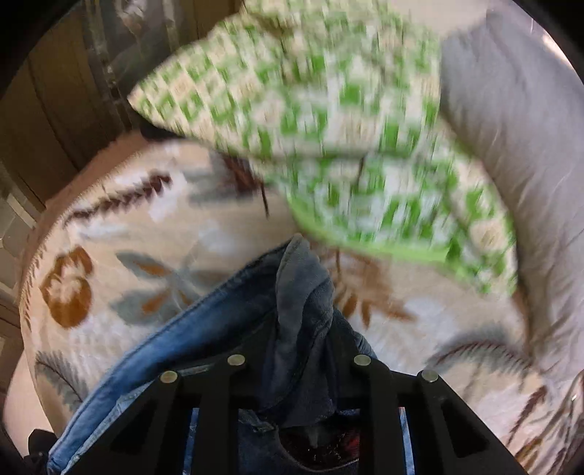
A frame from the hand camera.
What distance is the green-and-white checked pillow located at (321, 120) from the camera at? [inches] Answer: It's about 6.9 inches away.
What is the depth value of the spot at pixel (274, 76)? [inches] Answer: About 8.5 inches.
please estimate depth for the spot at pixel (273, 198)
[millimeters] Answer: Around 239 millimeters.
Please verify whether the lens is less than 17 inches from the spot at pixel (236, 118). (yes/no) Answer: Yes
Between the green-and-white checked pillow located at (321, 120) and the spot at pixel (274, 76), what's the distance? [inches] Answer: It's about 4.9 inches.
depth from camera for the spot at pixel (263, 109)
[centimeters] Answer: Looks like 20.0 centimeters.
